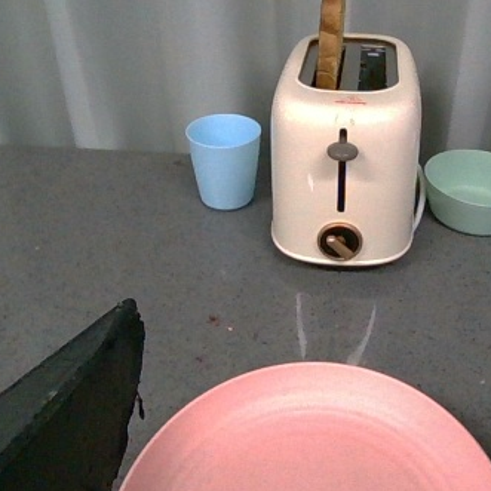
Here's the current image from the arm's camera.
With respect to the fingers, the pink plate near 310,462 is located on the left.
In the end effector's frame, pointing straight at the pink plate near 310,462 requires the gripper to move down.
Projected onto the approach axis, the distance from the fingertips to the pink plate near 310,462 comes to 172 millimetres.
